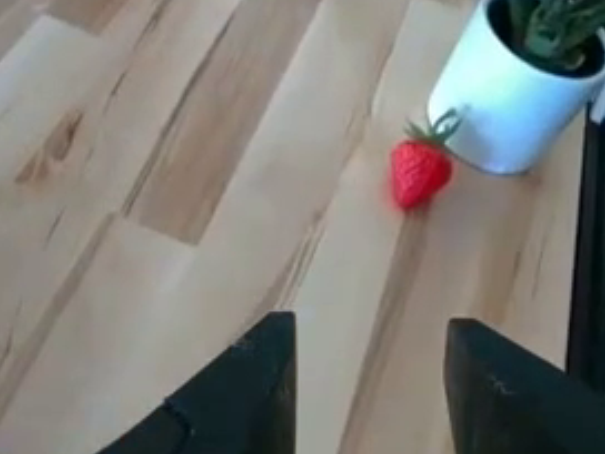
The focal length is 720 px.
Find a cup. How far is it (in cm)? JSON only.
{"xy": [510, 90], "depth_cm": 36.1}
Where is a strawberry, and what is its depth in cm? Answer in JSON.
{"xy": [417, 172], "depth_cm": 36.3}
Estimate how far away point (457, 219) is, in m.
0.38
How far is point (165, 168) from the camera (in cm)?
35.2
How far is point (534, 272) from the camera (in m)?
0.37
